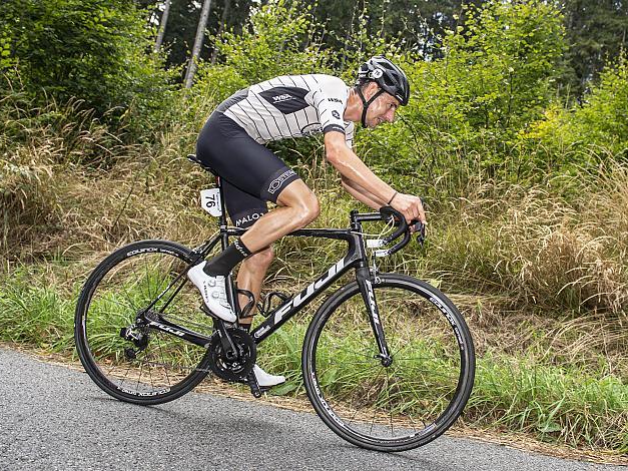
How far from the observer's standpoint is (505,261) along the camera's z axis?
5.95m

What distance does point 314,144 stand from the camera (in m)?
8.10

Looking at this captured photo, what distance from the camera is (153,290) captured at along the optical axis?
406 cm

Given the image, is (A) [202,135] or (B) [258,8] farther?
(B) [258,8]

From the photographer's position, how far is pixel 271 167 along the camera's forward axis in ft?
11.5

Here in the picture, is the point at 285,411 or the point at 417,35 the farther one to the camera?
the point at 417,35

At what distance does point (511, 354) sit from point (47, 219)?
4969 millimetres

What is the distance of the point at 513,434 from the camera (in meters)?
3.95

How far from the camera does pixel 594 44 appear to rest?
1221 inches

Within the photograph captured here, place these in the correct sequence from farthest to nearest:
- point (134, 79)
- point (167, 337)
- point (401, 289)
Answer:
point (134, 79)
point (167, 337)
point (401, 289)

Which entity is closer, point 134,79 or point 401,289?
point 401,289

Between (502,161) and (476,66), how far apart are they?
1.79m

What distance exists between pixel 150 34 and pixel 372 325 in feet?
26.0

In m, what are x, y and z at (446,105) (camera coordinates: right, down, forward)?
(1.61, -1.58, 7.90)

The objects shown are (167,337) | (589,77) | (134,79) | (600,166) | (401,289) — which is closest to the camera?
(401,289)

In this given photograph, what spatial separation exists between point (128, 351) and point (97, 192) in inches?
151

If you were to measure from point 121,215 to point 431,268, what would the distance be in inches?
133

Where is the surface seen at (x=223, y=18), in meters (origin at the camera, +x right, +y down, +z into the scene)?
(-4.42, -10.63, 31.91)

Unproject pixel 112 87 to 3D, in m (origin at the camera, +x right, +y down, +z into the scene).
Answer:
(-2.73, -2.00, 8.83)

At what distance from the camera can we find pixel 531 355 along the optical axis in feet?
16.3

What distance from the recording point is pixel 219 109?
12.2ft

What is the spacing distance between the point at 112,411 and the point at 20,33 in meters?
6.19

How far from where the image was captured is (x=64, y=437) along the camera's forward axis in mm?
3153
